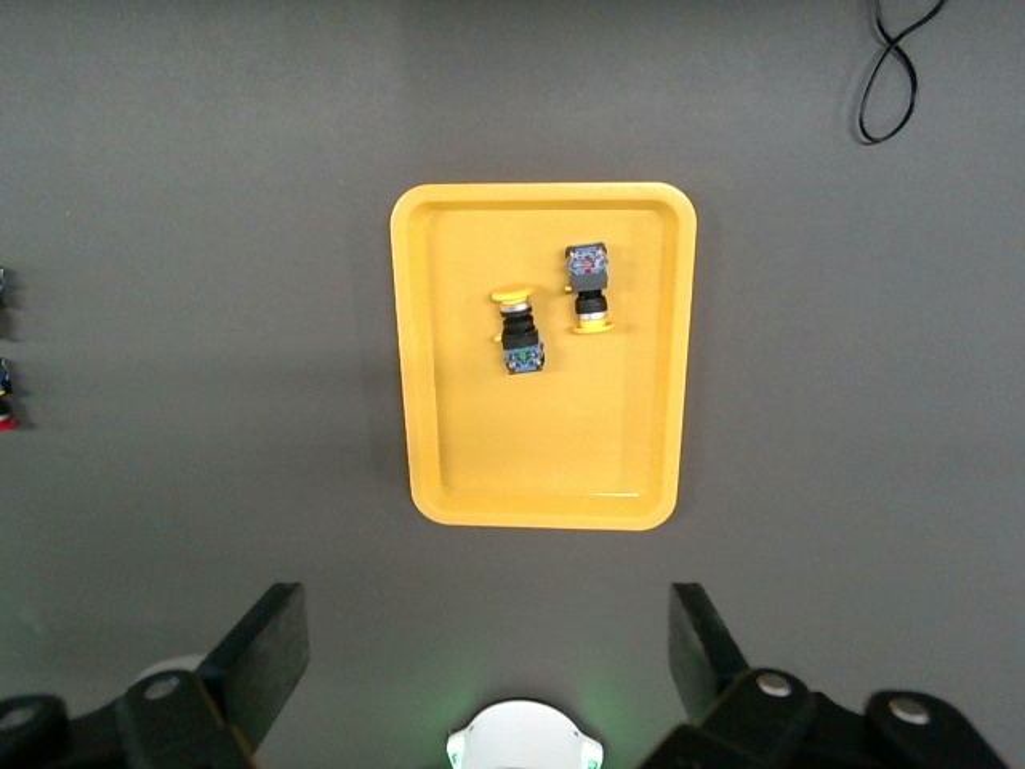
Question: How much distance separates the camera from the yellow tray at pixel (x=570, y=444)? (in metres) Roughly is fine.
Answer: 0.63

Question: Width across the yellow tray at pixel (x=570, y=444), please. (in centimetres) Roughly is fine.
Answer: 27

